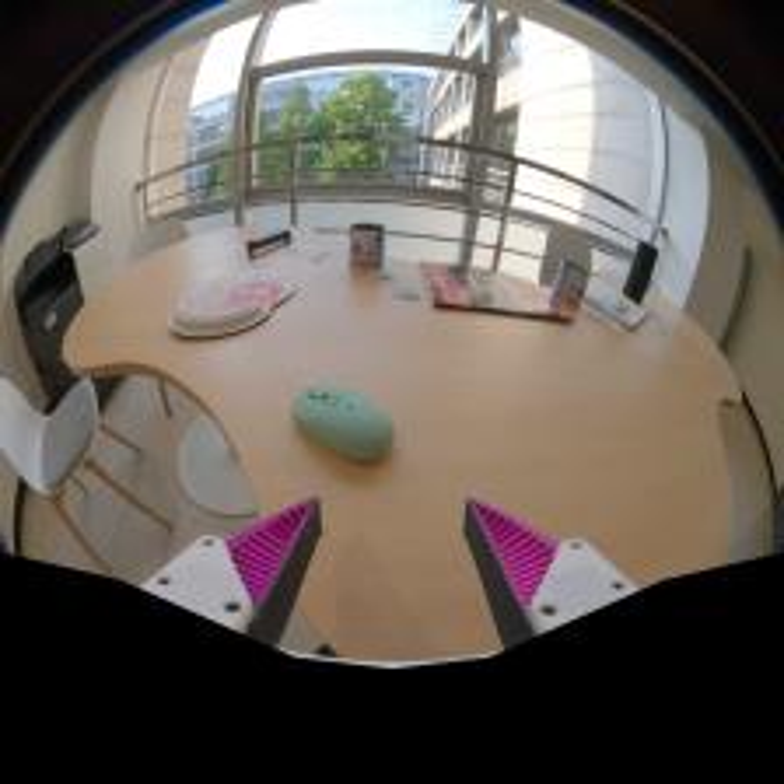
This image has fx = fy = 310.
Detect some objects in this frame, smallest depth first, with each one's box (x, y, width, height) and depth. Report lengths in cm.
- green computer mouse: [290, 385, 106, 77]; 25.7 cm
- pink white mouse pad: [168, 270, 126, 66]; 43.3 cm
- printed mug: [350, 224, 35, 46]; 52.6 cm
- red magazine: [420, 262, 154, 60]; 53.2 cm
- black stapler: [245, 228, 45, 31]; 66.1 cm
- white chair: [539, 224, 53, 63]; 129.3 cm

